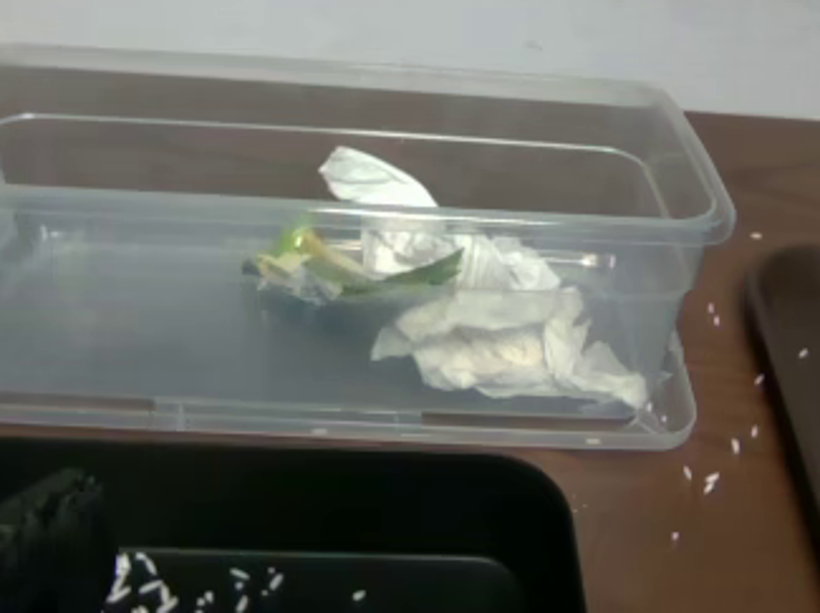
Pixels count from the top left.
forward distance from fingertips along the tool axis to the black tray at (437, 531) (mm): 129
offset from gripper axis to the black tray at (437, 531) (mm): 10 left / 142 down
